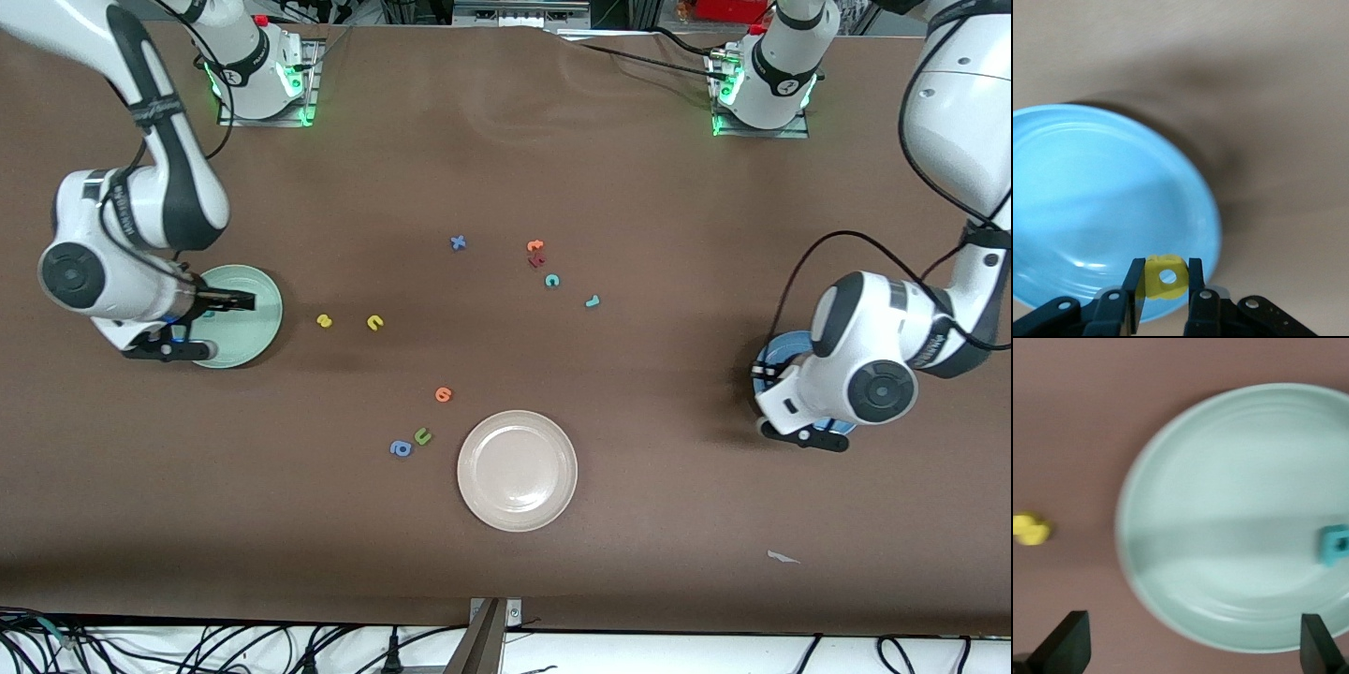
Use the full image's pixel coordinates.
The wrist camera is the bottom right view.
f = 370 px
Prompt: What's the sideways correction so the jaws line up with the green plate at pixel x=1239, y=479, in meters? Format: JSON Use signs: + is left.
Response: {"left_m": -0.023}

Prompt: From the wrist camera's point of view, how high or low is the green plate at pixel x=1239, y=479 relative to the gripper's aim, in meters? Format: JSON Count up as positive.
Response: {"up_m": 0.056}

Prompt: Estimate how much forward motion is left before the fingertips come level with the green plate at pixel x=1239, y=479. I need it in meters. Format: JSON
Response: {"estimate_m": 0.088}

